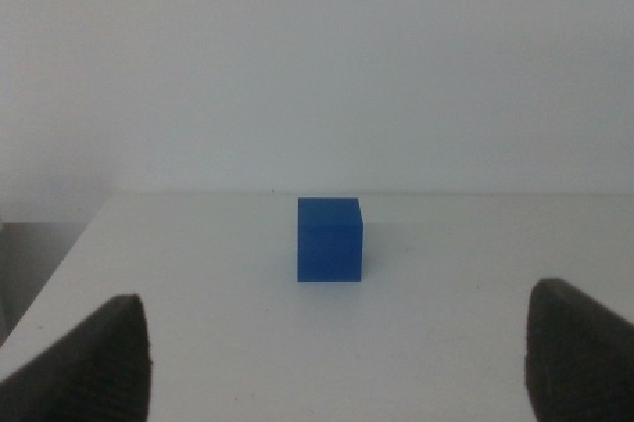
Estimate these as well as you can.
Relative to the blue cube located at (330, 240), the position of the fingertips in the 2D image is lower.
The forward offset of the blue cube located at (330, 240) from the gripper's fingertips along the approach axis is 33 centimeters.
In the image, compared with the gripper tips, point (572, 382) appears lower.
